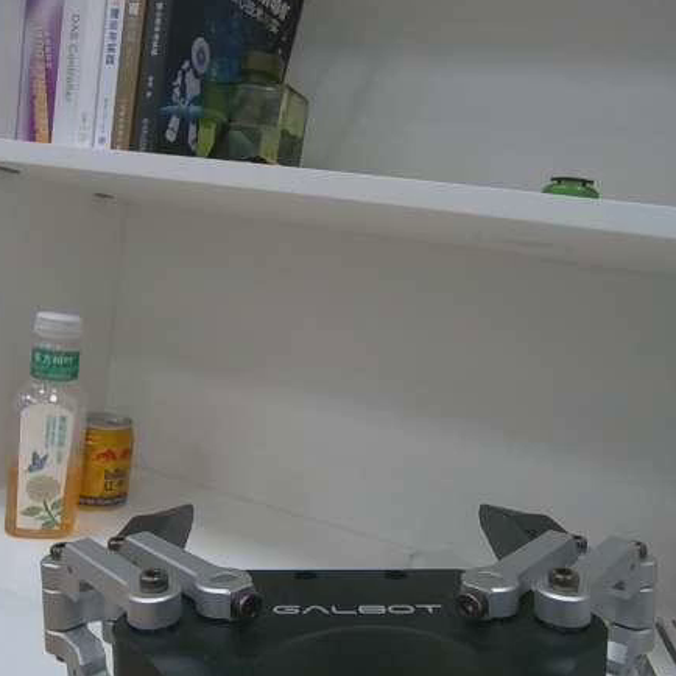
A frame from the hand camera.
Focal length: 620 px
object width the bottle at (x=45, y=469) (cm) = 5.7
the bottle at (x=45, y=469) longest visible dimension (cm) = 20.0
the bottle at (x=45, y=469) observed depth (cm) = 54.0
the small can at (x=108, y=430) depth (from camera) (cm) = 61.9
